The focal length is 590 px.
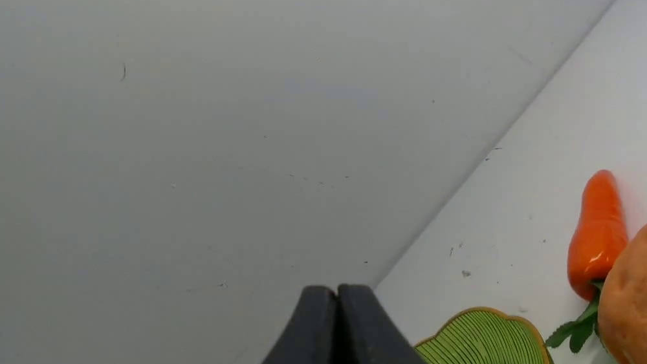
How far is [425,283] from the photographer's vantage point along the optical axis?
27.17 inches

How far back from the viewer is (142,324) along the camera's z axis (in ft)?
2.77

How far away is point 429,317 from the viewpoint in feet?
2.06

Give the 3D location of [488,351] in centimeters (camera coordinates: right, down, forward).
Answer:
(12.7, 13.1, 45.6)

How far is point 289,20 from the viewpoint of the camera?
2.322ft

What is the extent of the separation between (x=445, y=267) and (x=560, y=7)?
340 millimetres

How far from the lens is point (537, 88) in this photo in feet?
2.42

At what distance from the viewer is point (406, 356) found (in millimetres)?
87

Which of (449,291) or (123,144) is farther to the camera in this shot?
(123,144)

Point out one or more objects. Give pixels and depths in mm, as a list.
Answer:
- green plate (486,353): 459 mm

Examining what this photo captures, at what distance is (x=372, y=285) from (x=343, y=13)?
0.37m

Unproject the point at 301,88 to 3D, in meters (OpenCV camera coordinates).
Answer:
(-0.027, -0.117, 0.736)

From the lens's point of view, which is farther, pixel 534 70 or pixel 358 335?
pixel 534 70

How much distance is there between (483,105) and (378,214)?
19.9 centimetres

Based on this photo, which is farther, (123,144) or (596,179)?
(123,144)

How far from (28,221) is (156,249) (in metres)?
0.17

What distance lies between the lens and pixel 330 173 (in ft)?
2.54

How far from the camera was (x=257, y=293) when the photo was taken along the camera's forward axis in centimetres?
83.6
